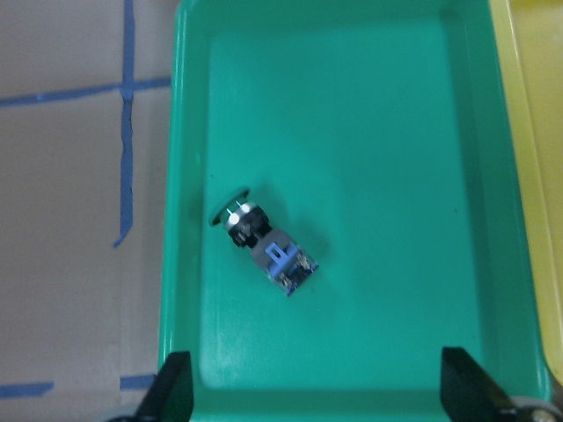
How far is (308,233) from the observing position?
0.305 meters

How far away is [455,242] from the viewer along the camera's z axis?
296mm

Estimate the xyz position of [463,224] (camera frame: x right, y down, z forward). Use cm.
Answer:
(13.1, 1.0, 29.8)

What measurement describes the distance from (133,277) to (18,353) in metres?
0.103

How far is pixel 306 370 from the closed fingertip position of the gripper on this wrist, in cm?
13.8

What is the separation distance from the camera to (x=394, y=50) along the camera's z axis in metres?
0.328

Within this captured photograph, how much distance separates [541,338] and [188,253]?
0.786 ft

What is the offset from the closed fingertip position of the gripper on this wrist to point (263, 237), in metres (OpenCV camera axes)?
(-0.025, -0.040, 0.109)

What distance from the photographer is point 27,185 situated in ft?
1.088

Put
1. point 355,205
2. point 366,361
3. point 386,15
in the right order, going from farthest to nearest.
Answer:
1. point 386,15
2. point 355,205
3. point 366,361

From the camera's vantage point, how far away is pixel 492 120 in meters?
0.297

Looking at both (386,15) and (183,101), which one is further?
(386,15)

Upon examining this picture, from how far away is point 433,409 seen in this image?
0.262m

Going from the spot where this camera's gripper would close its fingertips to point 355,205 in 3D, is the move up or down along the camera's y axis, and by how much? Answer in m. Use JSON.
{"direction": "up", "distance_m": 0.062}

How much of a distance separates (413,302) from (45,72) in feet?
1.164

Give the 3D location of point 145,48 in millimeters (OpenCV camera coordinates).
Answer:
(-117, -138, 347)

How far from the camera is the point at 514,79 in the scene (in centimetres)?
28.7

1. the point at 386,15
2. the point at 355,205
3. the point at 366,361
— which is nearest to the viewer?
the point at 366,361

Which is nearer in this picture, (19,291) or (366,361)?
(366,361)

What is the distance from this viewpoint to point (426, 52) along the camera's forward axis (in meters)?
0.325

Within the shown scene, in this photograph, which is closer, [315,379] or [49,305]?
[315,379]

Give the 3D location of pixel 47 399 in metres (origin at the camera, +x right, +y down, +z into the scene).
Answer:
(-0.174, 0.139, 0.299)

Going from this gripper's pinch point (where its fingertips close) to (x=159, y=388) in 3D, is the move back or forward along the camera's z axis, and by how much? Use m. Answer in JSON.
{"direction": "back", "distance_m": 0.041}

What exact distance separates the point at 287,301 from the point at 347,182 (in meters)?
0.099

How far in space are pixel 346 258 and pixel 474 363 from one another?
0.171 m

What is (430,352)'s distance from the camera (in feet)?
0.930

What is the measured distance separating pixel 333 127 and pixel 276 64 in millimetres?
72
